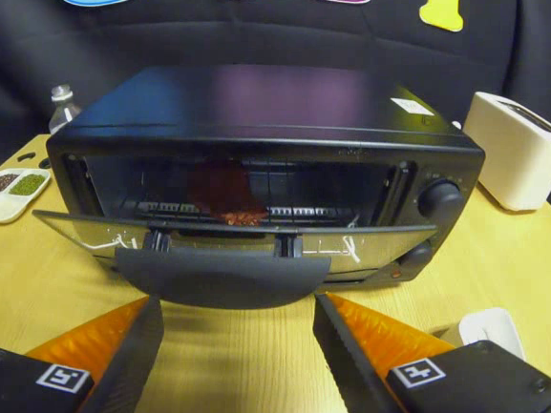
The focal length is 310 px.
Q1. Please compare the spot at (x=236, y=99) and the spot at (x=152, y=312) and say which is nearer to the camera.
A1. the spot at (x=152, y=312)

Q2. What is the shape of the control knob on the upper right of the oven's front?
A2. Round

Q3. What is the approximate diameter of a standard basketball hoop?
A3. A standard basketball hoop has an inner diameter of approximately 46 centimetres (18 inches).

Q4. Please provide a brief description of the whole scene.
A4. A black toaster oven with its door partly open stands on a light wooden table, with a dark cloth hanging behind it. Two gripper fingers with orange inner surfaces and black-and-white square markers extend in from the bottom of the view. A clear bottle, a container with small compartments and some white objects are visible around the oven.

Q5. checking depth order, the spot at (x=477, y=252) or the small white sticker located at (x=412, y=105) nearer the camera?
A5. the small white sticker located at (x=412, y=105)

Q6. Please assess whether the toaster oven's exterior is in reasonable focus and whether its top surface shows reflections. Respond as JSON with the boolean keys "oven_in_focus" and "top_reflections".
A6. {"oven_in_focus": true, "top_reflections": true}

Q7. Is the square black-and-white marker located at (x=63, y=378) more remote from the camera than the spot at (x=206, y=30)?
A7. no

